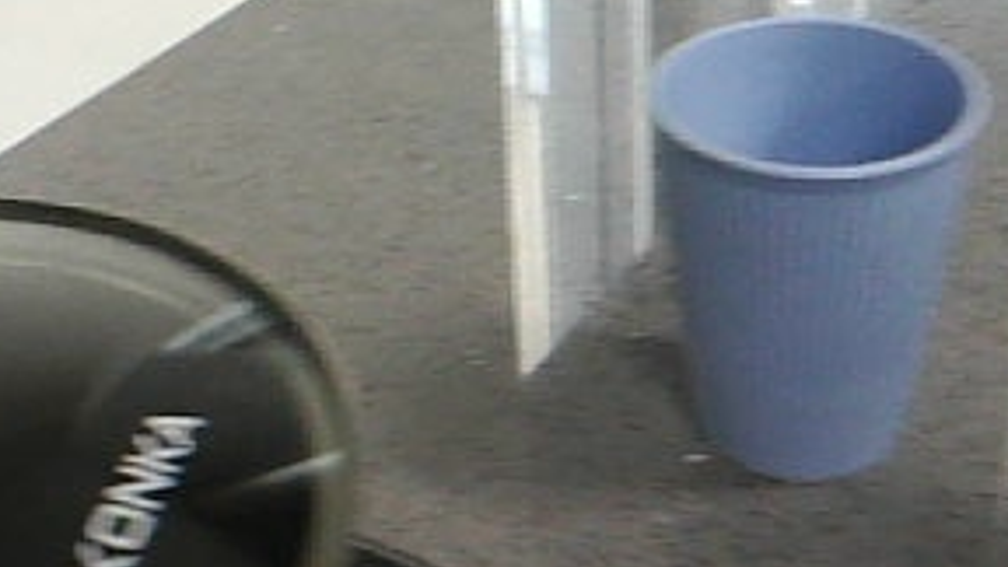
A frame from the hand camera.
(1) Ignore everything else; how wide is the small pale blue cup at pixel (817, 138)?
[A] 7 cm
[B] 11 cm
[C] 5 cm
[D] 17 cm
Solution: A
(2) Tell me the actual length of the small pale blue cup at pixel (817, 138).
[A] 12 cm
[B] 6 cm
[C] 8 cm
Solution: A
(3) camera to the small pale blue cup at pixel (817, 138) distance pls
[A] 31 cm
[B] 47 cm
[C] 21 cm
Solution: B
